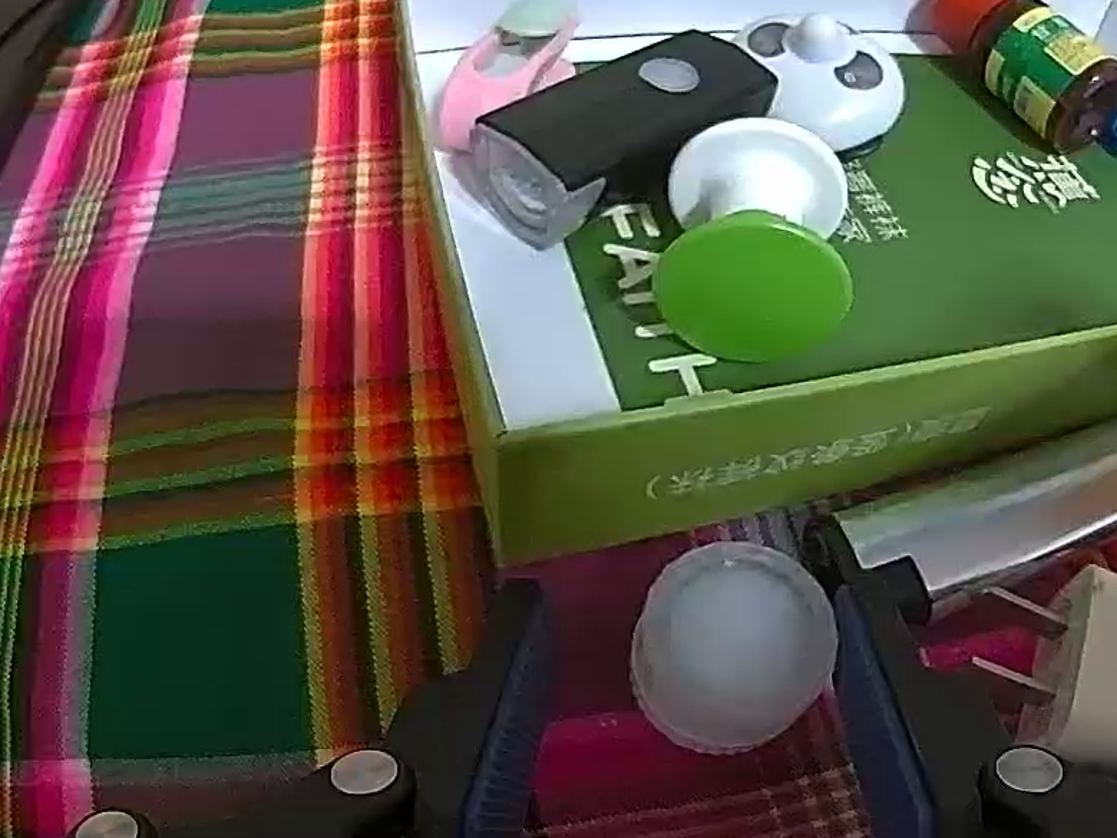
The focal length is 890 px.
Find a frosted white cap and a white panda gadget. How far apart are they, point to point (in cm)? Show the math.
Frosted white cap: pixel (732, 645), depth ≈ 11.2 cm
White panda gadget: pixel (832, 75), depth ≈ 19.6 cm
Gap across the image ≈ 10.8 cm
Depth gap = 19.6 - 11.2 = 8.4 cm
Total distance = sqrt(gap across the image^2 + depth gap^2) = sqrt(10.8^2 + 8.4^2) = 13.7 cm
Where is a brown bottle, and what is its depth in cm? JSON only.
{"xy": [1040, 60], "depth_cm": 21.1}
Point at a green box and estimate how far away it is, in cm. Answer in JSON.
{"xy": [975, 391], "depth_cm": 13.1}
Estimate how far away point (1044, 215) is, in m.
0.207
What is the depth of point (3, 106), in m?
0.169
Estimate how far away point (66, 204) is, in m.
0.163
